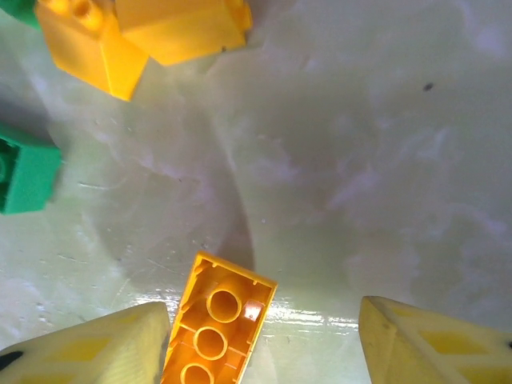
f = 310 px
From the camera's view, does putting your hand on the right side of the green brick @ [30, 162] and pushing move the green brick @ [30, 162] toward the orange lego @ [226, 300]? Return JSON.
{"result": "no"}

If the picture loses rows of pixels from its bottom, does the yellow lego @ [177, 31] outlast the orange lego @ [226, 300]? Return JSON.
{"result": "yes"}

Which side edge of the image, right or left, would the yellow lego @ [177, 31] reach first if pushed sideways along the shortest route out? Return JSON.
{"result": "left"}

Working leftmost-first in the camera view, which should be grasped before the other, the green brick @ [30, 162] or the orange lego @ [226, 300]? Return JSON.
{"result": "the green brick"}

